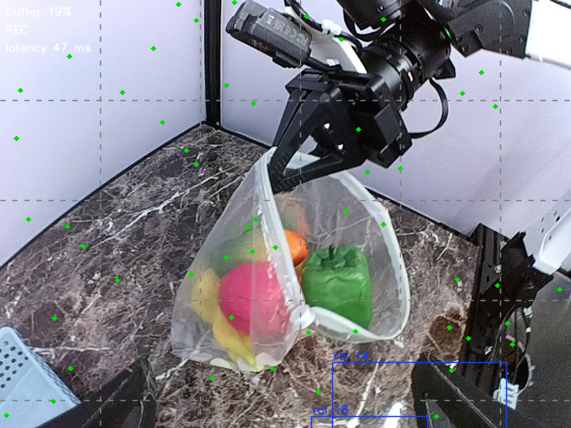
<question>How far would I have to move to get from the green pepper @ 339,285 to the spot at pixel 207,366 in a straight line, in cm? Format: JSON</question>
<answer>{"answer_cm": 20.5}</answer>
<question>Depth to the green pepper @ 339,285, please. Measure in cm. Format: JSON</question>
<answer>{"answer_cm": 26.8}</answer>
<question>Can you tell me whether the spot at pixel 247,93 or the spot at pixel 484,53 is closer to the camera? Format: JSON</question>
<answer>{"answer": "spot at pixel 484,53"}</answer>
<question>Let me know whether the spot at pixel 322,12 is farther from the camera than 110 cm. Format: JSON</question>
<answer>{"answer": false}</answer>
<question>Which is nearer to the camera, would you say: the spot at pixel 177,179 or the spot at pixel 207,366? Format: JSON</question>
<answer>{"answer": "spot at pixel 207,366"}</answer>
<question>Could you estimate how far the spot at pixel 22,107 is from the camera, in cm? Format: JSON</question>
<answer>{"answer_cm": 35.7}</answer>
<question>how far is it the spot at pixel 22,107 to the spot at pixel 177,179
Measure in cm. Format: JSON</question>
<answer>{"answer_cm": 33.4}</answer>
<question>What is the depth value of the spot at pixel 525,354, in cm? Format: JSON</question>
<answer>{"answer_cm": 35.4}</answer>
